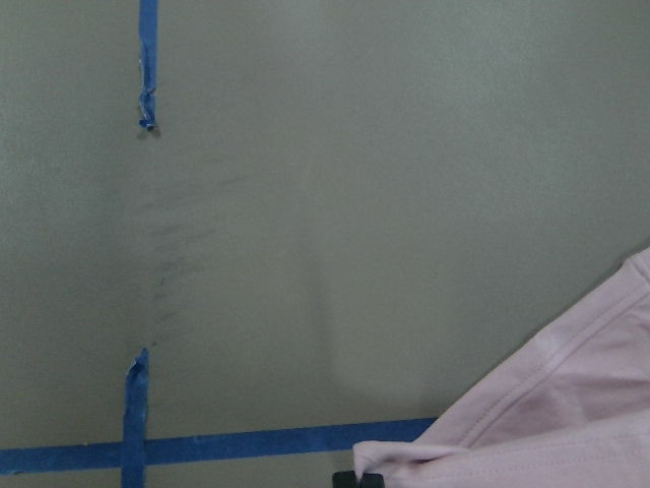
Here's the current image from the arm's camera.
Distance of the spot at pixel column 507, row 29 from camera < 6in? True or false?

False.

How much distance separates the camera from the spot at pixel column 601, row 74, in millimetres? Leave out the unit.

241

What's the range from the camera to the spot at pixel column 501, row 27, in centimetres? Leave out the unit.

24.7

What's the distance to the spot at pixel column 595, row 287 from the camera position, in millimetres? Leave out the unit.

213

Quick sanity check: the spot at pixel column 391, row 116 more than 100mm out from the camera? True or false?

True.

